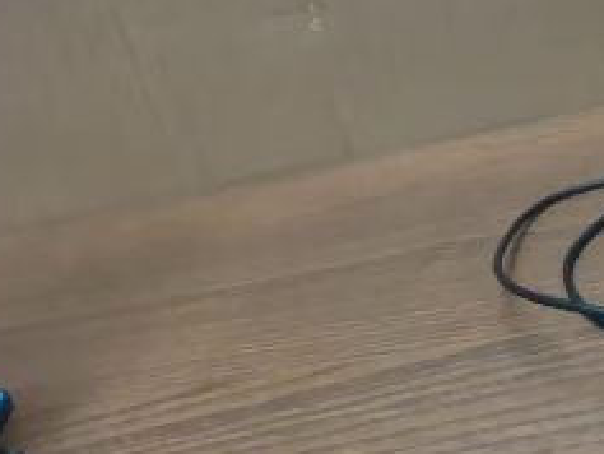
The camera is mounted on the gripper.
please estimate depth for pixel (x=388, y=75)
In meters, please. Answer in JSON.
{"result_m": 0.616}
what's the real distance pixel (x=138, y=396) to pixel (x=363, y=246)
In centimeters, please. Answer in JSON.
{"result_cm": 16.0}
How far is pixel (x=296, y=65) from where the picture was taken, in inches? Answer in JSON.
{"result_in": 24.9}
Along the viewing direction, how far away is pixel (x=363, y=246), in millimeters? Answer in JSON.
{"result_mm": 529}
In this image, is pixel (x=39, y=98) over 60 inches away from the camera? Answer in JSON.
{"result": false}
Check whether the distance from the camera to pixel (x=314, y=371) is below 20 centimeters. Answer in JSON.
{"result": false}
